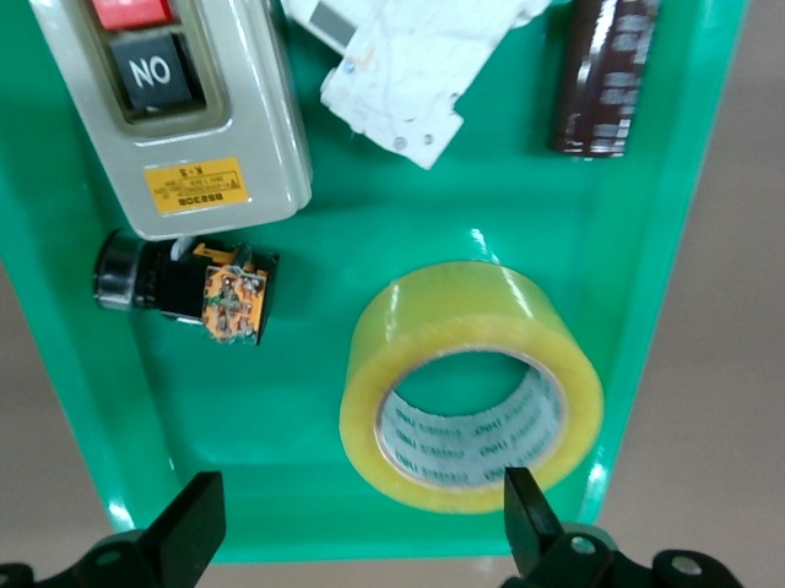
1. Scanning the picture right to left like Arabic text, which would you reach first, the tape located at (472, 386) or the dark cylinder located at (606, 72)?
the dark cylinder
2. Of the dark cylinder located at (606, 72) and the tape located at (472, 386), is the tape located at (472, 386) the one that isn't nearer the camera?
yes
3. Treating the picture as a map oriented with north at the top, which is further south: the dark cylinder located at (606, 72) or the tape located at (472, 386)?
the tape
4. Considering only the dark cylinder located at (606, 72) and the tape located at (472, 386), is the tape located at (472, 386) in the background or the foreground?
the background
